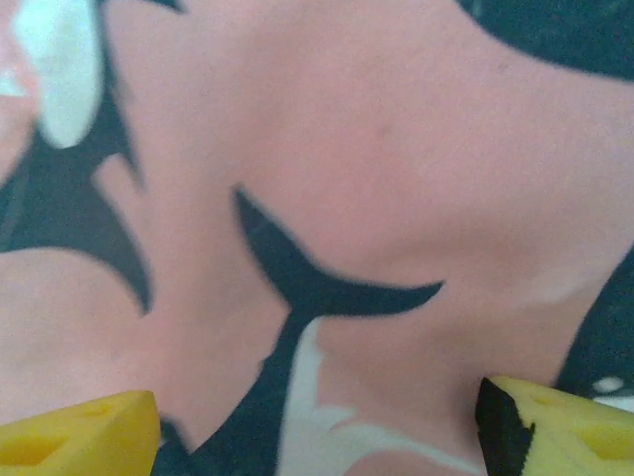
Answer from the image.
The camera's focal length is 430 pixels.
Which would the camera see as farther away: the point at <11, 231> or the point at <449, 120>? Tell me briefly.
The point at <11, 231>, it's more distant.
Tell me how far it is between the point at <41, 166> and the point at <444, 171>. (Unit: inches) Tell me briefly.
Approximately 3.8 inches.
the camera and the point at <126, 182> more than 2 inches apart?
yes
